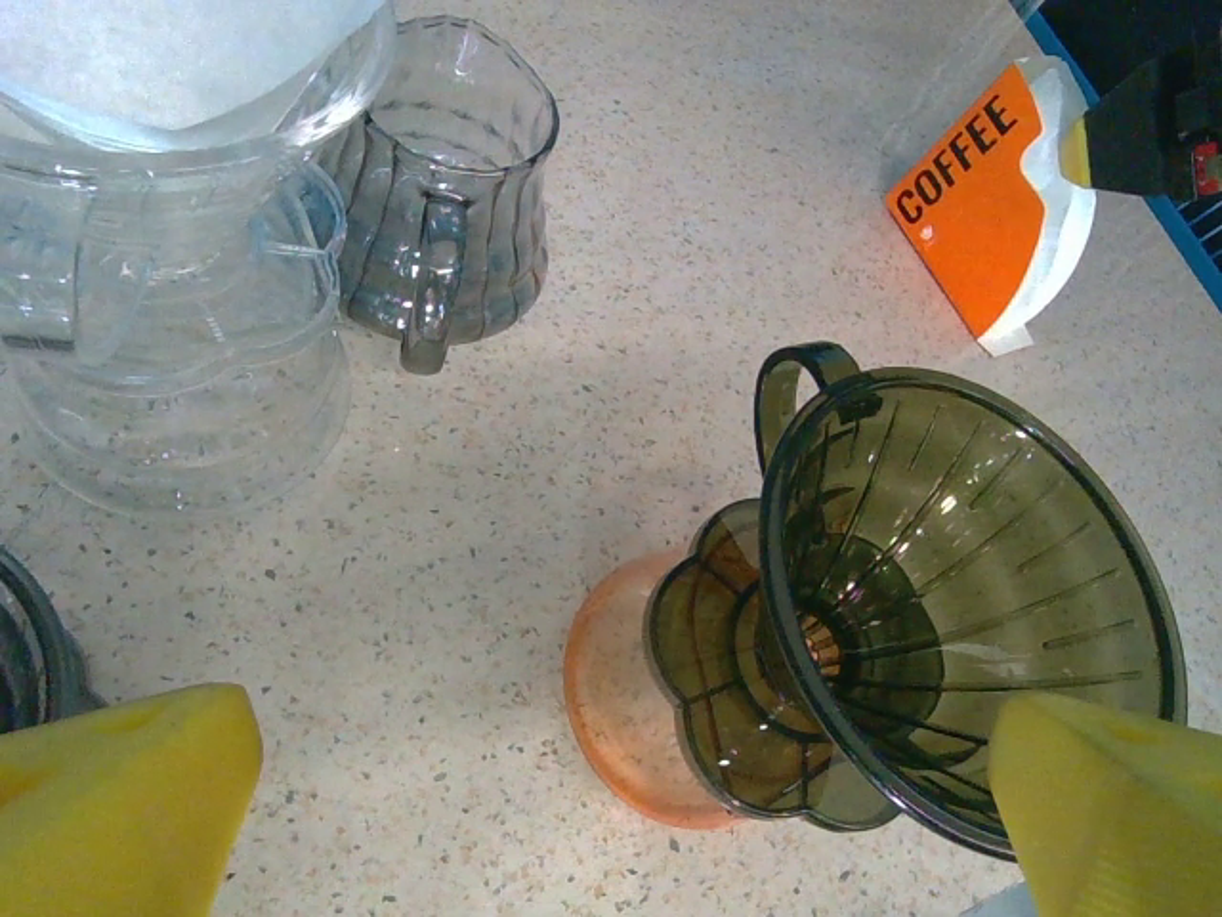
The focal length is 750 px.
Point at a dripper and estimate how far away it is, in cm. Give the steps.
Pixel: (955, 575)
Opposite edges: (835, 830), (1034, 419)
Span in pixels = sqrt((1034 - 835)^2 + (830 - 419)^2) = 457 px
True span ≈ 11.7 cm
Distance from the camera = focal length * true span / span in pixels = 750 * 11.7 / 457 = 19.2 cm
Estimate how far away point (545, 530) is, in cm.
30.8
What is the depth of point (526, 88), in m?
0.291
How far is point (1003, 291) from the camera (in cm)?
44.1
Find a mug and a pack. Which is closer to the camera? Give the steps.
Mug: at (449, 191), depth ≈ 25.8 cm
Pack: at (974, 201), depth ≈ 44.0 cm
Depths: 25.8 < 44.0
Closer to the camera: mug
